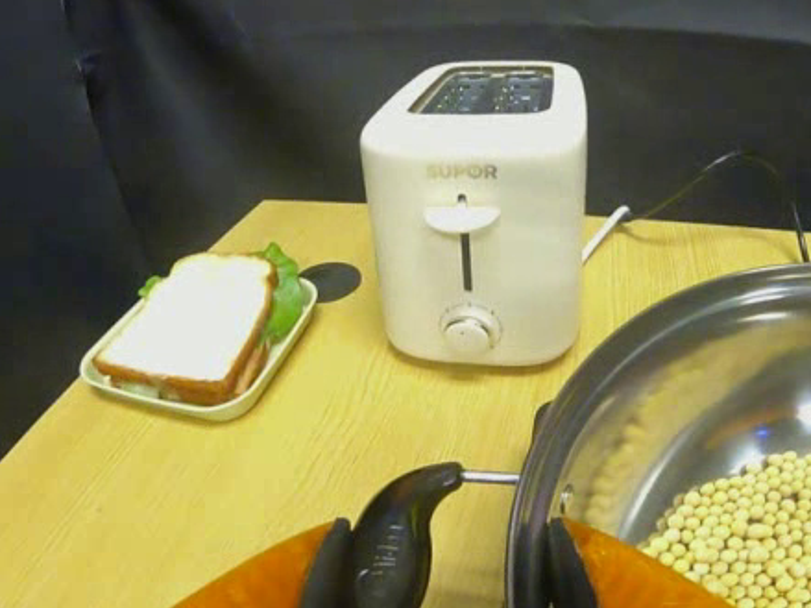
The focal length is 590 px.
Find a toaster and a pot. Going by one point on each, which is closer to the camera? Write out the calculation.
Toaster: at (475, 139), depth ~ 26.4 cm
Pot: at (804, 357), depth ~ 22.1 cm
Depths: 22.1 < 26.4
Closer: pot
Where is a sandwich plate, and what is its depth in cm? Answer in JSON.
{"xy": [237, 407], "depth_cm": 29.0}
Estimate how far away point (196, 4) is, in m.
0.511
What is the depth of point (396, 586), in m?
0.114
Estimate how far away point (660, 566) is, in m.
0.113
